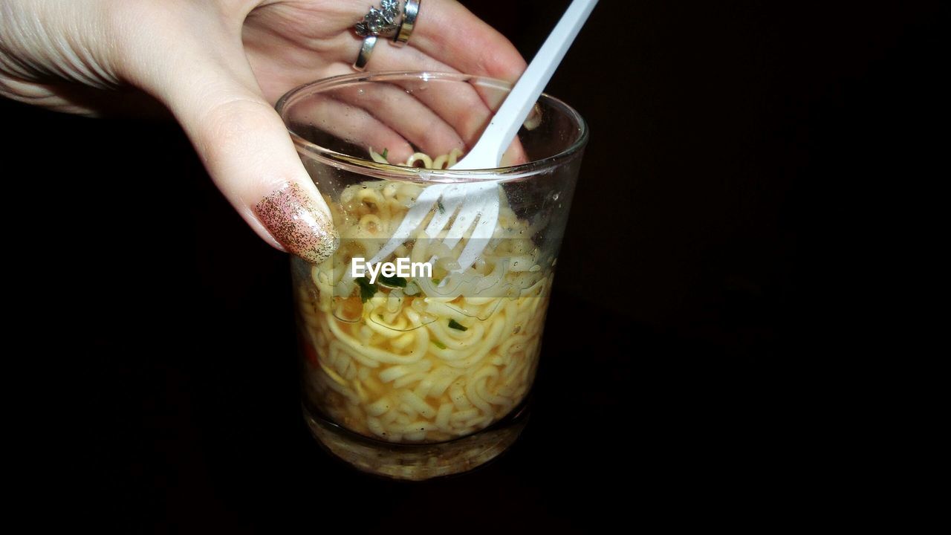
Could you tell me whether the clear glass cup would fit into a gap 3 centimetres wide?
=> no
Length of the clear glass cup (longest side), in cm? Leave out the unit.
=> 11.0
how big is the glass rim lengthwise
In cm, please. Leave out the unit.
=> 7.7
